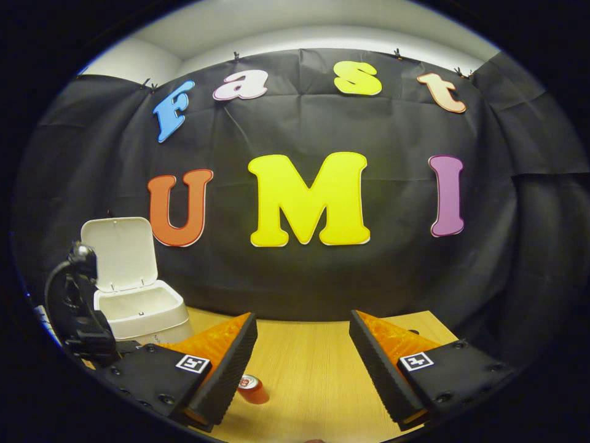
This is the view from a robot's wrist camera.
[request] how far away is the spot at pixel 305,84 from the camera in this shot
Round it.
[reply] 61 cm
[request] how far away is the spot at pixel 198,295 from the spot at pixel 335,156
Round it.
[reply] 77 cm
[request] Give an estimate of the distance between the spot at pixel 184,347 and the spot at pixel 305,84. Round it.
[reply] 89 cm
[request] Which is further off, the spot at pixel 249,319 or the spot at pixel 184,347?
[reply] the spot at pixel 249,319
